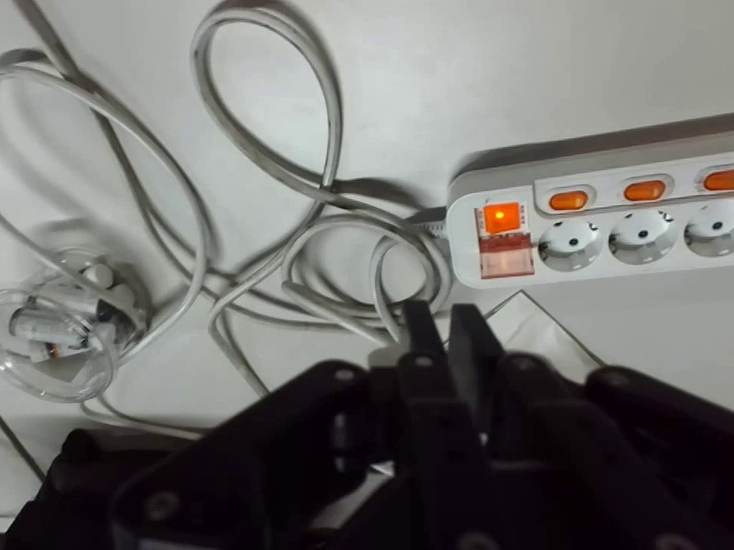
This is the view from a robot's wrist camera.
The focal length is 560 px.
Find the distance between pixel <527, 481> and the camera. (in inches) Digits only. 3.7
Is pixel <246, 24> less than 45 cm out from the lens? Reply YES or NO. YES
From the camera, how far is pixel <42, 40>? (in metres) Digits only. 0.371
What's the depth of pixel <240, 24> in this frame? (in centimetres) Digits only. 35.3
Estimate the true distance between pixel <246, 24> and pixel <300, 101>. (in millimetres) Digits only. 57
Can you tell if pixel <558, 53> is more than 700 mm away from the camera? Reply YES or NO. NO
